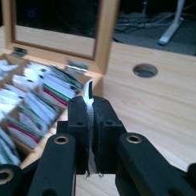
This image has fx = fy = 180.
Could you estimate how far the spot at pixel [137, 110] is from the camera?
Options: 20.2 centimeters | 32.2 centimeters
32.2 centimeters
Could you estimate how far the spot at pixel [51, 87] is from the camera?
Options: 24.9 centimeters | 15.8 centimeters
24.9 centimeters
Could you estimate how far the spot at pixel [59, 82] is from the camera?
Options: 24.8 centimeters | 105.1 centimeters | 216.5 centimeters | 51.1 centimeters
24.8 centimeters
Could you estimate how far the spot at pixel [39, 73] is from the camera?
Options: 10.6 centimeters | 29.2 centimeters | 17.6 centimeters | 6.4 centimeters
29.2 centimeters
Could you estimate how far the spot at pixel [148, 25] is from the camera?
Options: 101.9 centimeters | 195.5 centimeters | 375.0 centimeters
195.5 centimeters
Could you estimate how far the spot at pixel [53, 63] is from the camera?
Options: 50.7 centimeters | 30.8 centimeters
30.8 centimeters
